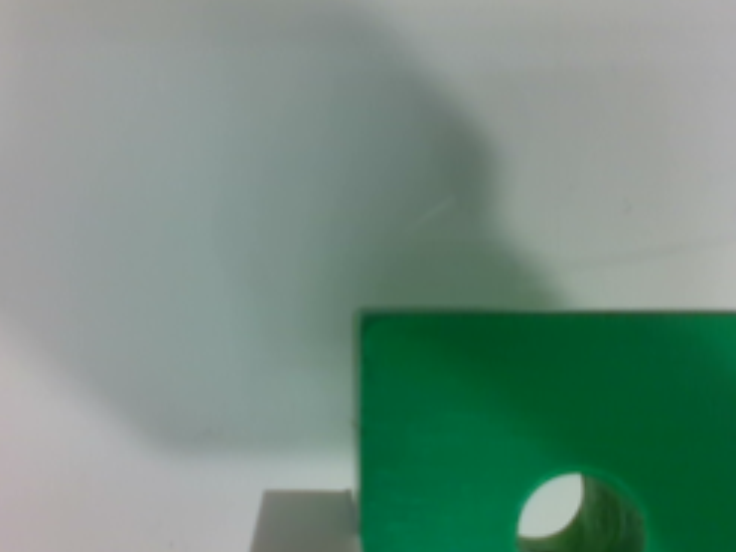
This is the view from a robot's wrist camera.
Now find how far the surface at x=409, y=171 is from the surface at x=192, y=544. I'd say 0.089 m.
Now find how far the surface at x=302, y=37 is from the surface at x=716, y=177. The distance is about 0.088 m.
How far does the camera sit from the surface at x=335, y=290? 0.187 m from the camera.
Give me the range from the camera to the surface at x=409, y=171. The surface at x=409, y=171 sits about 0.186 m away.
Distance between the surface at x=335, y=290 and the surface at x=224, y=493 please 0.048 m or so.
